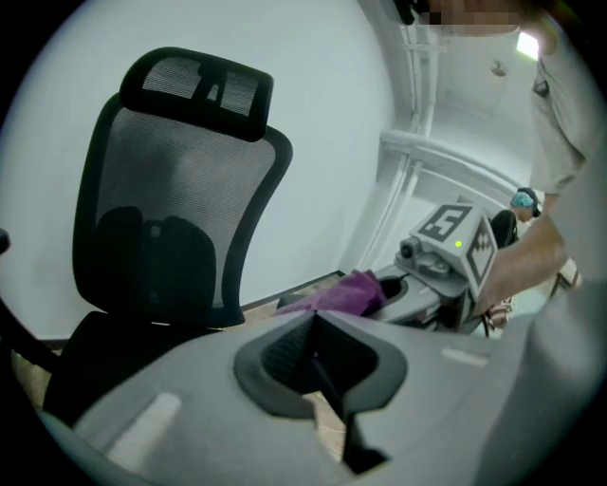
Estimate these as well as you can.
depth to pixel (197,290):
0.281 meters
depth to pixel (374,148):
1.768 meters
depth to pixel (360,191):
1.939 meters
